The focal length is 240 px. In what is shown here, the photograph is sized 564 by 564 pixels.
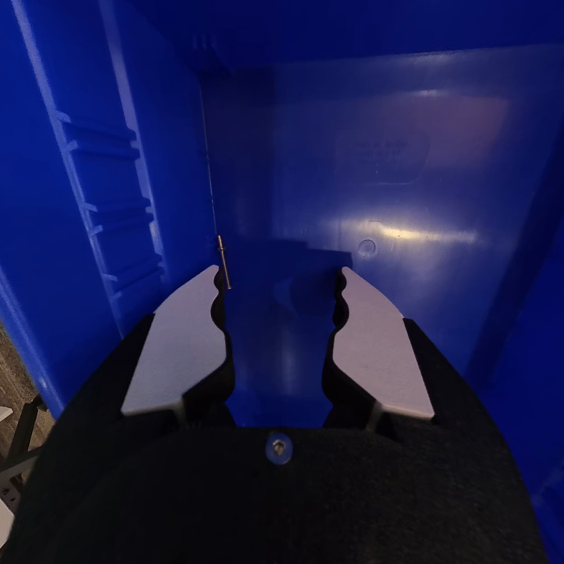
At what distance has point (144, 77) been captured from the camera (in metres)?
0.088

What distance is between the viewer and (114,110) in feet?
0.261

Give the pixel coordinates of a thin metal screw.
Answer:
(223,262)

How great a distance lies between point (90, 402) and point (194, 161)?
0.368ft

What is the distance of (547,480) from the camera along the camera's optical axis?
0.123m

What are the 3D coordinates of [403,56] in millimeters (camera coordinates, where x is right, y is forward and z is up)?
(54, 106, 101)

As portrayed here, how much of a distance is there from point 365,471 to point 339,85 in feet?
0.483

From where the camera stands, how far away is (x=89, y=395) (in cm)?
6.2

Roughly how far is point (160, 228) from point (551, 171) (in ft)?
0.606

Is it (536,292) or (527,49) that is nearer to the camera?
(527,49)

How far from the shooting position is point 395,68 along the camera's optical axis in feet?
0.353

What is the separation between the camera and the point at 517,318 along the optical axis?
14.2 centimetres

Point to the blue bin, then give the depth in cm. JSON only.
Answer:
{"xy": [397, 152], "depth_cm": 12.0}

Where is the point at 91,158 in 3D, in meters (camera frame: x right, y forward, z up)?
(-0.059, 0.074, 0.038)

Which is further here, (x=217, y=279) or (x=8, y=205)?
(x=217, y=279)

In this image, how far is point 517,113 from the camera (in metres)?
0.107

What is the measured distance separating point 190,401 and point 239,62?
144 millimetres

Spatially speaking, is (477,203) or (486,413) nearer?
(486,413)

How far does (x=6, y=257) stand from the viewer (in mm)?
57
